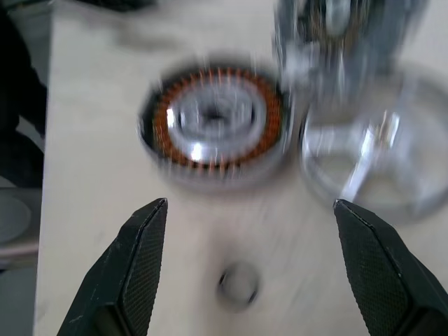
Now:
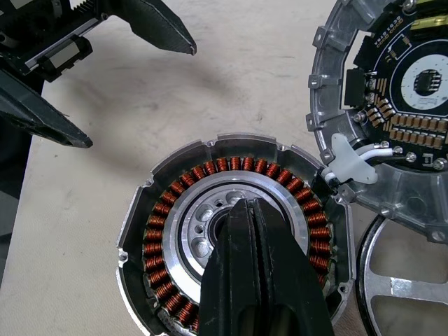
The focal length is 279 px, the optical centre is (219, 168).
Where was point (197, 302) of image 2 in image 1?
[191, 149]
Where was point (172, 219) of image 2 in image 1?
[173, 106]
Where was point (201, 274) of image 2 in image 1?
[194, 134]
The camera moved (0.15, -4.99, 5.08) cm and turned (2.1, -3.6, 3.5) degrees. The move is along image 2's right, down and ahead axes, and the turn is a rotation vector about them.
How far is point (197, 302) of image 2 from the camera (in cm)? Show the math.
In image 1: (191, 149)
Lens distortion: small
Without the rotation = (191, 149) rotated by (-2.1, 3.6, -3.5) degrees = (208, 161)
Shift in y = 161 - 302 = -141 px
Pixels from centre = 161 - 168 = -7 px
Depth = (focal length × move down - pixels from centre × move ahead) / shift = (279 × (-4.99) - (-7) × 5.08) / (-141) = (-1392.21 - (-35.56)) / (-141) = -1356.65 / (-141) = 9.6 cm
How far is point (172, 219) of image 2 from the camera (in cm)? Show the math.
In image 1: (173, 106)
Lens distortion: small
Without the rotation = (173, 106) rotated by (-2.1, 3.6, -3.5) degrees = (188, 119)
Shift in y = 119 - 219 = -100 px
Pixels from centre = 119 - 168 = -49 px
Depth = (focal length × move down - pixels from centre × move ahead) / shift = (279 × (-4.99) - (-49) × 5.08) / (-100) = (-1392.21 - (-248.92)) / (-100) = -1143.29 / (-100) = 11.4 cm
